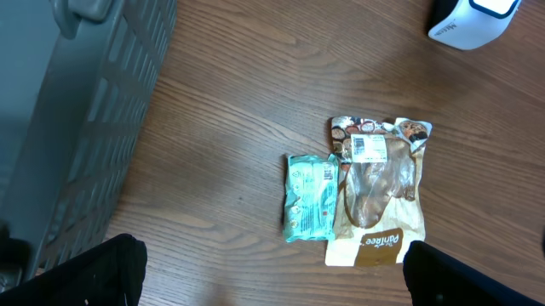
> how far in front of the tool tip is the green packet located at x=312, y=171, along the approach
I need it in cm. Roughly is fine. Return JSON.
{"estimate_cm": 26}
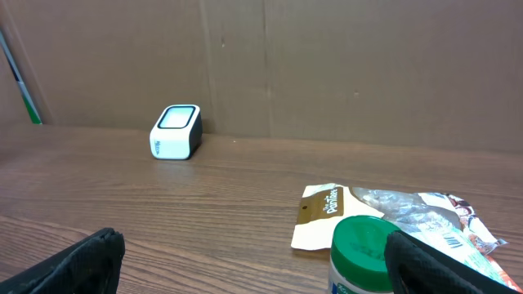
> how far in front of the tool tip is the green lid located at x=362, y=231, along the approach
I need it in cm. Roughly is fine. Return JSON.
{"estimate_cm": 11}
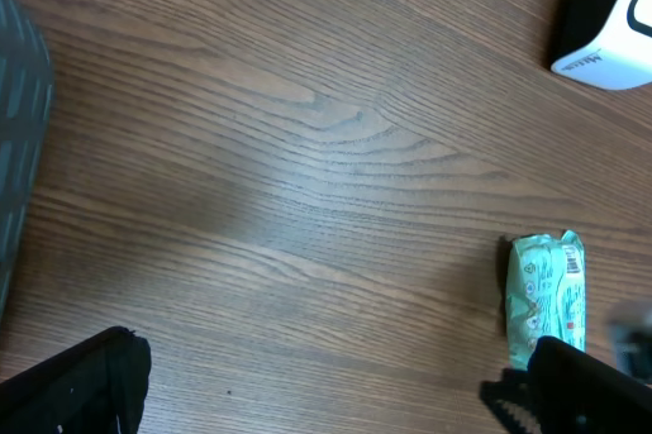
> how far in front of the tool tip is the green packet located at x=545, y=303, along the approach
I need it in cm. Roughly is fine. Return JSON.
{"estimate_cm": 21}
